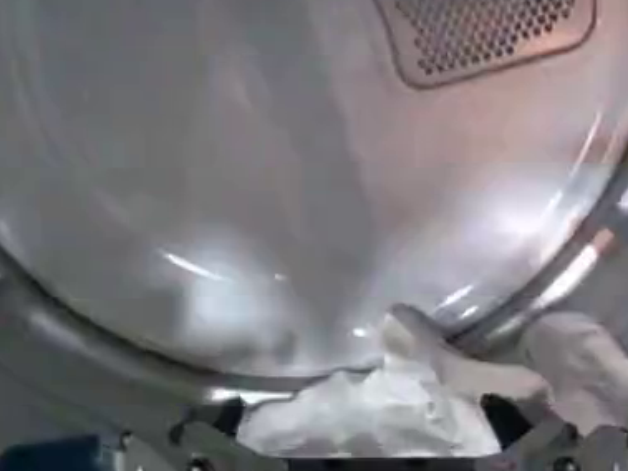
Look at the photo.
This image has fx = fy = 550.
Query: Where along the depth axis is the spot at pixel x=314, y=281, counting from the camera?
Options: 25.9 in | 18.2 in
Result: 18.2 in
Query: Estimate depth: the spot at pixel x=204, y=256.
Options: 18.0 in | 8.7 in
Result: 18.0 in
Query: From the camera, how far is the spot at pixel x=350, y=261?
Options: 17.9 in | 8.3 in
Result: 17.9 in
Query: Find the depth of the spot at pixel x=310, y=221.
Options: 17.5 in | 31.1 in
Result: 17.5 in
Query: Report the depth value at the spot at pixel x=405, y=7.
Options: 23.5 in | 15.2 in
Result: 15.2 in
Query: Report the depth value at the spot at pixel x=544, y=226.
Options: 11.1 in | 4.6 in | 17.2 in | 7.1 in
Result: 17.2 in
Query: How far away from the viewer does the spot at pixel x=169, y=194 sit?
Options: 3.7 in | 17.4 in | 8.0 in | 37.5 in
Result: 17.4 in
